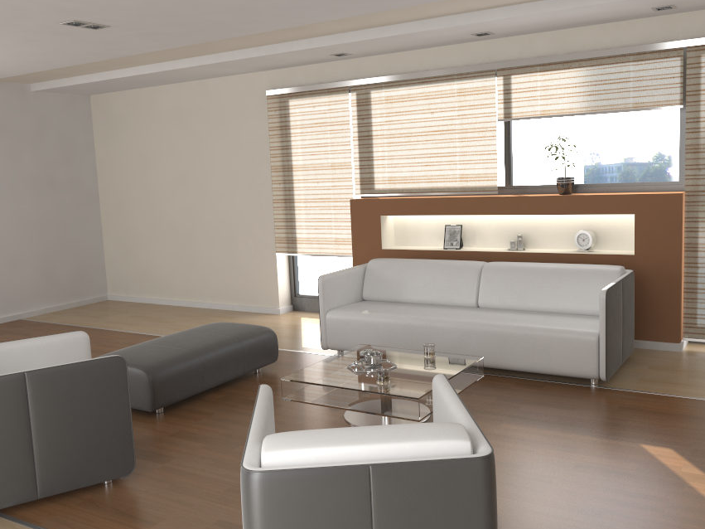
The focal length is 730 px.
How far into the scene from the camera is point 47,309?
332 inches

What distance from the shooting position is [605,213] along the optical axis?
5778 mm

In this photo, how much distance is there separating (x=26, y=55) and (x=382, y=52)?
9.79 ft

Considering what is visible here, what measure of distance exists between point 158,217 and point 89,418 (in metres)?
5.29

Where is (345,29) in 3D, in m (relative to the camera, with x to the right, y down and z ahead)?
(-0.05, -1.87, 5.84)

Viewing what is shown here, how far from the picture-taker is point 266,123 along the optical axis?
7518 mm

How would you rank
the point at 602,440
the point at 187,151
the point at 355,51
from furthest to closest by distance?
the point at 187,151 → the point at 355,51 → the point at 602,440

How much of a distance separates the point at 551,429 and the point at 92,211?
21.8 ft

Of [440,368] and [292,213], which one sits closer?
[440,368]

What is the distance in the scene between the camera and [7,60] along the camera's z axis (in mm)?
6064

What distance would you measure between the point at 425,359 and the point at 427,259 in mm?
2173

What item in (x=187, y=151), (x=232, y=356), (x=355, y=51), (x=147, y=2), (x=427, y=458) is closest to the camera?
(x=427, y=458)

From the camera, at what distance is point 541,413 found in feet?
14.4

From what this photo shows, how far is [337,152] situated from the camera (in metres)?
7.09

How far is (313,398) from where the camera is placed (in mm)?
4195

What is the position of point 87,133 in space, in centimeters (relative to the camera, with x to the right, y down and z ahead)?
(-320, -159, 884)

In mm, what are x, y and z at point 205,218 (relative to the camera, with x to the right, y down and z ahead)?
(-1638, -511, 8141)

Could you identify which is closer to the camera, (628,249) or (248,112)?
(628,249)

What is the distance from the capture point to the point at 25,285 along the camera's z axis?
820cm

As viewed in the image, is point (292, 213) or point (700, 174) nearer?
point (700, 174)

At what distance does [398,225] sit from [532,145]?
4.77 ft

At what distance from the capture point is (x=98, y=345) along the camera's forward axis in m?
6.69

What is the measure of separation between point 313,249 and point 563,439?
12.8 feet
